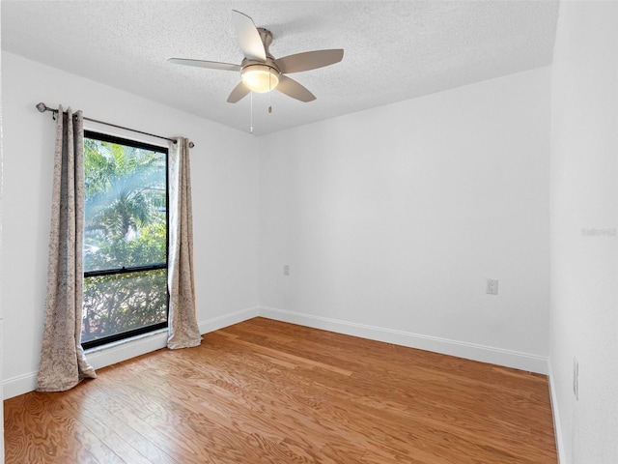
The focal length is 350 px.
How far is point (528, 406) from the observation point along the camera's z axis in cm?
237

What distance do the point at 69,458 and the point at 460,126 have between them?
12.3 feet

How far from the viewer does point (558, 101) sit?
2.22 meters

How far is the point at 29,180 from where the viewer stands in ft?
8.72

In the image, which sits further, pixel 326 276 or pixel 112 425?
pixel 326 276

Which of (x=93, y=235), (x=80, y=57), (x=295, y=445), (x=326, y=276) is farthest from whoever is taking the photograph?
(x=326, y=276)

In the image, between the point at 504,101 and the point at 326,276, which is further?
the point at 326,276

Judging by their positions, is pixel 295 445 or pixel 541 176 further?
pixel 541 176

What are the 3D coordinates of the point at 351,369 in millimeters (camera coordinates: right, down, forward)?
(373, 1195, 3000)

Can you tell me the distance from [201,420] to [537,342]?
2.69 metres

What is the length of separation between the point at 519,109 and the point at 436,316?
1967 millimetres

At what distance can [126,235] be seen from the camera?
11.0 ft

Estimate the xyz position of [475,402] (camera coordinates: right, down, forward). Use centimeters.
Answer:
(117, 120, 244)

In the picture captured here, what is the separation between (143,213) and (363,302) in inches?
98.1

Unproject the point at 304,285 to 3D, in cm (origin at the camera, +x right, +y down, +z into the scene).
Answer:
(-5, 67, 429)

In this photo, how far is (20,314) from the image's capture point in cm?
262

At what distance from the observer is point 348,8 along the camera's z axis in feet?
6.78

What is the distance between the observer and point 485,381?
2730 mm

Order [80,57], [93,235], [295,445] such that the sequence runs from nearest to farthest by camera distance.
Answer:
[295,445]
[80,57]
[93,235]

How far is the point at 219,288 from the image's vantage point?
13.7 ft

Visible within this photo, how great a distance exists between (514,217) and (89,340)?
3.87 meters

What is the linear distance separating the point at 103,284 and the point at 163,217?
2.88 feet

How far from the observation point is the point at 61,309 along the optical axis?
2758 mm
